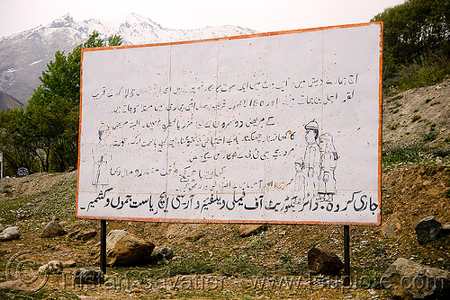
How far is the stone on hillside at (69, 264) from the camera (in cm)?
681.2
